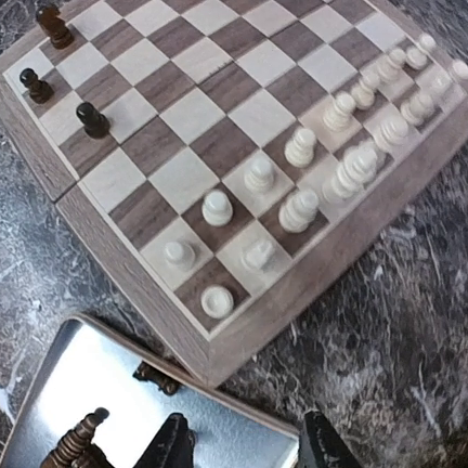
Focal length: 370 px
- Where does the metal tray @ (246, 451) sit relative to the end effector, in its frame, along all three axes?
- 0.0 inches to the right / 4.7 inches down / 2.7 inches forward
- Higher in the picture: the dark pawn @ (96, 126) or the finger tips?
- The dark pawn @ (96, 126)
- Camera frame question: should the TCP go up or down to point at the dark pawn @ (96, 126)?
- Up
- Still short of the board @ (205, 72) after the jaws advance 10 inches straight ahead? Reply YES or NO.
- NO
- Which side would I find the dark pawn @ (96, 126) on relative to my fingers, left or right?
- Left
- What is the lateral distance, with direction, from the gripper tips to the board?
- 1.0 inches to the left
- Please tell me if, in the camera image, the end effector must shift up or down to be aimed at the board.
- Up
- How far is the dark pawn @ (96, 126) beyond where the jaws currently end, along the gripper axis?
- 5.8 inches
